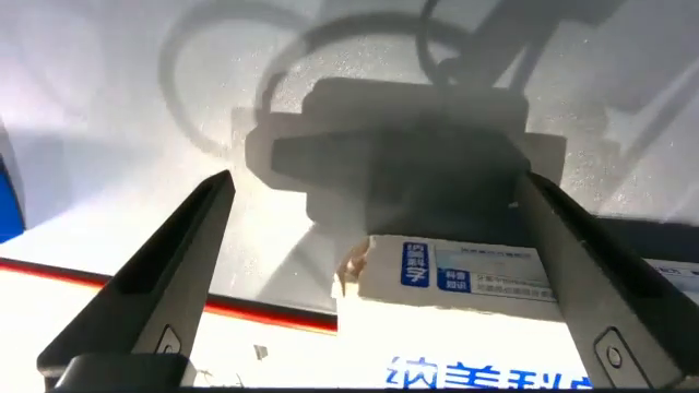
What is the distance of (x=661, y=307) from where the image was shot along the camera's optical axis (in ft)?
0.239

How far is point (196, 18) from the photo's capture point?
0.418ft

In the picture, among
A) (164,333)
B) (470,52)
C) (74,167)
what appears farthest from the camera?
(74,167)

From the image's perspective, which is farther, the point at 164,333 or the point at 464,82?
the point at 464,82

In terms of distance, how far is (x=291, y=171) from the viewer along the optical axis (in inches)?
5.83

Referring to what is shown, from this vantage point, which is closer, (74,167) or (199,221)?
(199,221)

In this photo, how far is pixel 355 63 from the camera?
127 mm

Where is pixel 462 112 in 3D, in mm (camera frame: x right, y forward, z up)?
(41, 129, 32)

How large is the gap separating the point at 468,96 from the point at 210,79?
0.096 m

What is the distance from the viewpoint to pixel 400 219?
0.149 meters

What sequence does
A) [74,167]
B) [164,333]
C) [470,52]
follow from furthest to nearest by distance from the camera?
[74,167], [470,52], [164,333]

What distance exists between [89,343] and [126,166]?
115 mm

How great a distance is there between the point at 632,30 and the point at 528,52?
0.099ft

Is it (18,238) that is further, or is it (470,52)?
(18,238)

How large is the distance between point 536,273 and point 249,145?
0.117 metres

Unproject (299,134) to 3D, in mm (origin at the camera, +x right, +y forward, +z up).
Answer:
(-19, 141, 26)

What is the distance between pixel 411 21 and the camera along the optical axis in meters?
0.120

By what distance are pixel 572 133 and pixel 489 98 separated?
32mm

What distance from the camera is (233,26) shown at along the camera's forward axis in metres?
0.128

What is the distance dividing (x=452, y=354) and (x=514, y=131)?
8.0cm

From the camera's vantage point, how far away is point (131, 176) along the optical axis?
0.161 metres

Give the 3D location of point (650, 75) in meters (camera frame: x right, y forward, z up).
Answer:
(0.098, 0.116, 0.041)

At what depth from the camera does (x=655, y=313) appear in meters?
0.071
